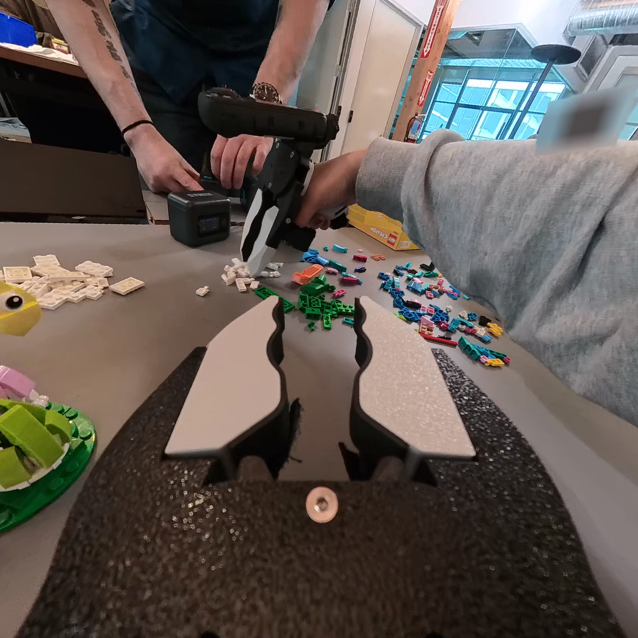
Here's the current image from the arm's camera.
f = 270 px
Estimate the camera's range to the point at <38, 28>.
Close to 1246 millimetres.
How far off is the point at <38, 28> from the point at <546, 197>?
Best guess: 2207 millimetres.
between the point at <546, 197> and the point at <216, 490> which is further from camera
I think the point at <546, 197>.
